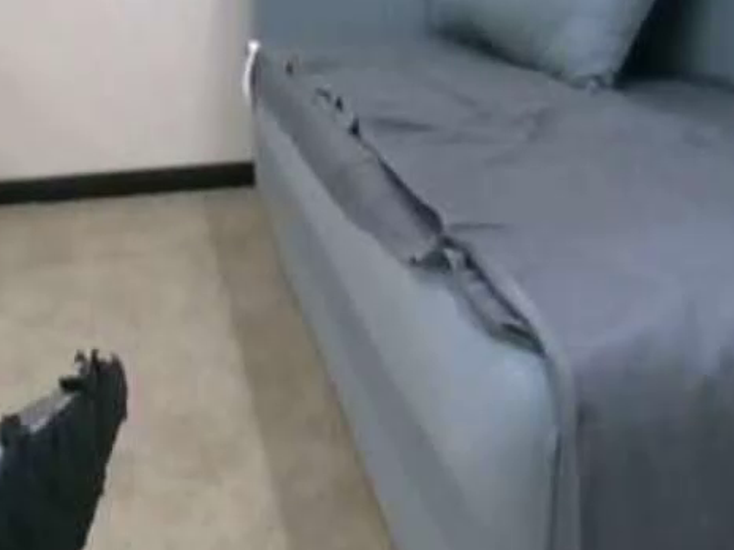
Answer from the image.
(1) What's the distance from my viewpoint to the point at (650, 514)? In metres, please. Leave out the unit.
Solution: 0.496
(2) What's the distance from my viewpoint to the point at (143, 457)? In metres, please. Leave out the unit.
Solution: 0.997
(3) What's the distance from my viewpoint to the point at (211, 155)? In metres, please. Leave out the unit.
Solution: 1.913
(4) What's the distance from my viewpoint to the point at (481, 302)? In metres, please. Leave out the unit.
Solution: 0.569
